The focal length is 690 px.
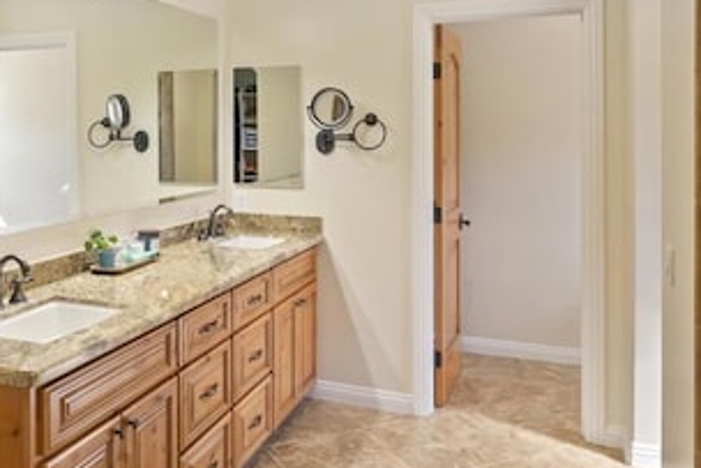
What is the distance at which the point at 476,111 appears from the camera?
15.5ft

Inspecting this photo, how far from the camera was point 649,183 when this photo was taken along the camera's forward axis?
10.9 feet

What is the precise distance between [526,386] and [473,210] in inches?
45.0

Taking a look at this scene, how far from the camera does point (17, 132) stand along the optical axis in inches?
94.8

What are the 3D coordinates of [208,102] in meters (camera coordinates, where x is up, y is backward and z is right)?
(0.73, -3.70, -0.79)

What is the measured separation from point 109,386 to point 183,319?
1.49 feet

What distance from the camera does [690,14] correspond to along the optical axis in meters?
1.91

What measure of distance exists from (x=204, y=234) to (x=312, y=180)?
665 mm

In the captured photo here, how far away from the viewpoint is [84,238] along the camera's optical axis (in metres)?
2.72

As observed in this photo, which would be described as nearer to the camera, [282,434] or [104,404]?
[104,404]

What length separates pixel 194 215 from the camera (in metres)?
3.60

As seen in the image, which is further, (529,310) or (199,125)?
(529,310)

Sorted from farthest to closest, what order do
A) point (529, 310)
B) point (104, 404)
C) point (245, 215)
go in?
point (529, 310), point (245, 215), point (104, 404)

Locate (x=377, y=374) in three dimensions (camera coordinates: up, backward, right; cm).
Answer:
(-73, -387, 11)

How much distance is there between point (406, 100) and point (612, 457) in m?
1.89

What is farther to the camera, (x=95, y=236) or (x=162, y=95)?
(x=162, y=95)

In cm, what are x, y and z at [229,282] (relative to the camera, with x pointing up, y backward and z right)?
(-18, -264, -47)

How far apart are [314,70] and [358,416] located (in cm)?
183

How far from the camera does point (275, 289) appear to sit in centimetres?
321

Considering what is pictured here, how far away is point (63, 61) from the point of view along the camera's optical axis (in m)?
2.59

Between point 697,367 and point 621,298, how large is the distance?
1597 mm

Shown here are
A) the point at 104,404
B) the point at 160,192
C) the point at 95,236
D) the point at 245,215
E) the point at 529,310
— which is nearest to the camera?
the point at 104,404

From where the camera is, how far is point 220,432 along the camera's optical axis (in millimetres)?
2664
